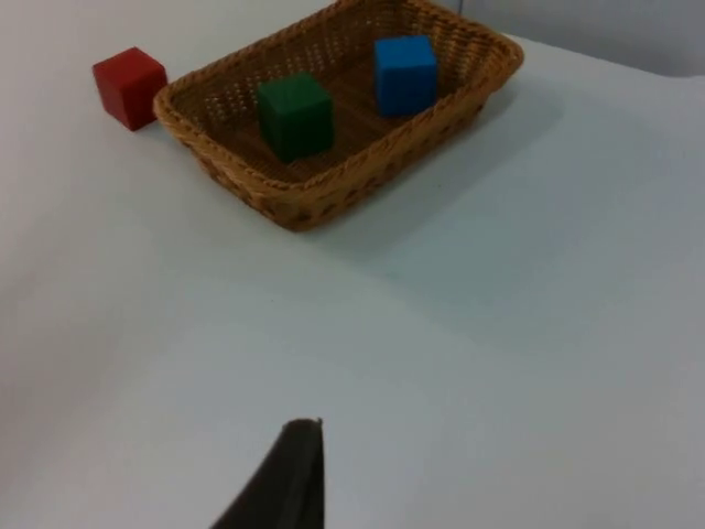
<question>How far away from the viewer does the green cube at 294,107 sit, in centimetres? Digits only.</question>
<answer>55.1</answer>
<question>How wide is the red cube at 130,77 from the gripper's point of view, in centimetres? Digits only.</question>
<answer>6.7</answer>
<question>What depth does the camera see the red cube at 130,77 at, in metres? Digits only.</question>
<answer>0.608</answer>
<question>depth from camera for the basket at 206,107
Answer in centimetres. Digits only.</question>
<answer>59.3</answer>
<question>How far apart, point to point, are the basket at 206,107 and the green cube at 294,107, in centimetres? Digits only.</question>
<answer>9.2</answer>
